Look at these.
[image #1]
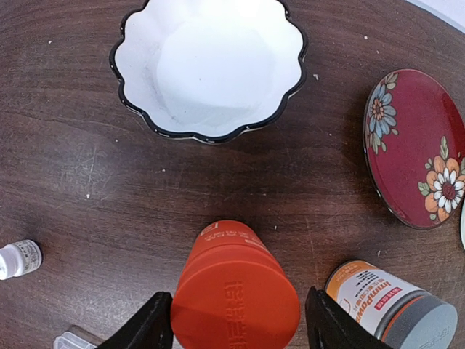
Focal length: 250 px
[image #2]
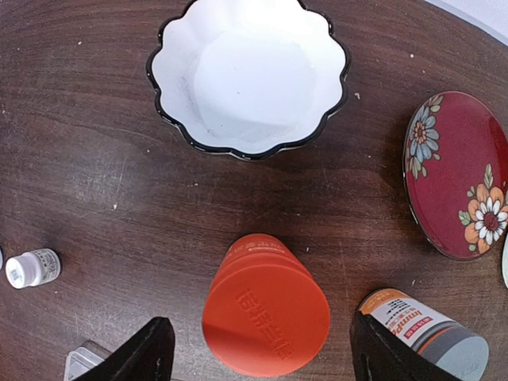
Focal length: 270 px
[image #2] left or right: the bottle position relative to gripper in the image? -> Left
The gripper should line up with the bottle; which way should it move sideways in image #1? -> Left
